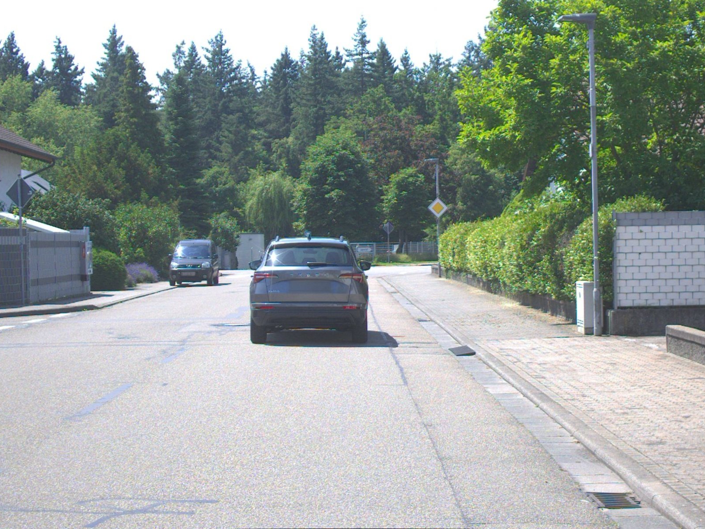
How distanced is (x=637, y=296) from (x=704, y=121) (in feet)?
16.1

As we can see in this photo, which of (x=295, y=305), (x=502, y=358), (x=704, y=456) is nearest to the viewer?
(x=704, y=456)

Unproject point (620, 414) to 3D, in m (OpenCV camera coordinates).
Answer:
(2.28, 1.27, 12.85)

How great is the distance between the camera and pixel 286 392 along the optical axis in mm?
15002

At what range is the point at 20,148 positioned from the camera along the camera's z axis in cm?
6172

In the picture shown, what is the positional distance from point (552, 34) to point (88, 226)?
29.4m

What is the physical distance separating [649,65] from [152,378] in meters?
11.8

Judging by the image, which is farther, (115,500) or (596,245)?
(596,245)

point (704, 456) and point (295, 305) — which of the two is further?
point (295, 305)

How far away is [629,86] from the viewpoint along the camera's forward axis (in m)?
25.5

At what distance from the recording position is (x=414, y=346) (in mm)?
22045

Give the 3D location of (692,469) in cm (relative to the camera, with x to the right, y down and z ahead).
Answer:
(220, 132, 979)

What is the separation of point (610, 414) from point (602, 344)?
7.78 m

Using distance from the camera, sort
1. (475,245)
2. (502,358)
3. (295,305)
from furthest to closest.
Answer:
(475,245) > (295,305) > (502,358)

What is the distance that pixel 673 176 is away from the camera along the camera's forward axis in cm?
2593

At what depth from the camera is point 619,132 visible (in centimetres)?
2619

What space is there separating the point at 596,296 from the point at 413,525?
15446 mm

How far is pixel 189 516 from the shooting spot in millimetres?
8310

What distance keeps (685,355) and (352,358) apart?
422 centimetres

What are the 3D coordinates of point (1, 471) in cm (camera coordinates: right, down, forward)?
(-230, 135, 990)

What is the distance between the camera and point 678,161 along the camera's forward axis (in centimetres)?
2562

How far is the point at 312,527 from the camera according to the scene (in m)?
8.06

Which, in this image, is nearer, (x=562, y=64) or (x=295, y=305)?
(x=295, y=305)
